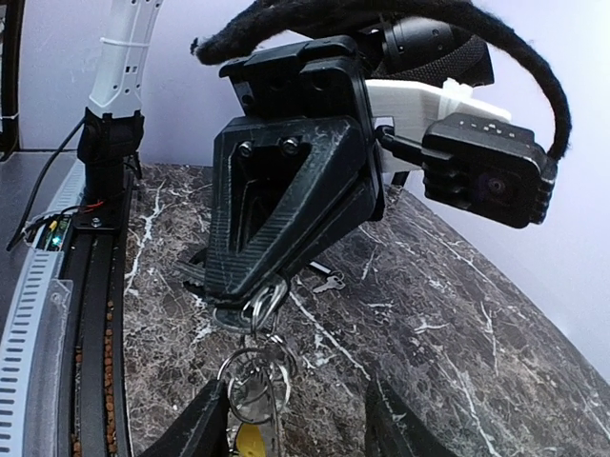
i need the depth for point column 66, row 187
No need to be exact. 446 mm
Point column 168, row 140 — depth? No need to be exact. 648 mm
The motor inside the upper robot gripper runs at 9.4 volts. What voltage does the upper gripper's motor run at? The upper gripper's motor runs at 9.4 volts.
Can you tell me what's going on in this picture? A robot gripper holds some shiny metal rings above a dark, marble-patterned surface, with the dark fingertips of the gripper carrying the camera close by at the bottom.
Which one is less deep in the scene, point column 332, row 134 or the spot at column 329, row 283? Point column 332, row 134
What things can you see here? I can see a robot gripper, metal rings, a marble-patterned surface, a thick dark cable, a white and black robot part, a rail along the left side, and a pale wall.
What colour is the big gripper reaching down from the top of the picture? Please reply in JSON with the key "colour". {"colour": "black"}
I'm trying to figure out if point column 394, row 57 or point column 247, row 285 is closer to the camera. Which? Point column 247, row 285
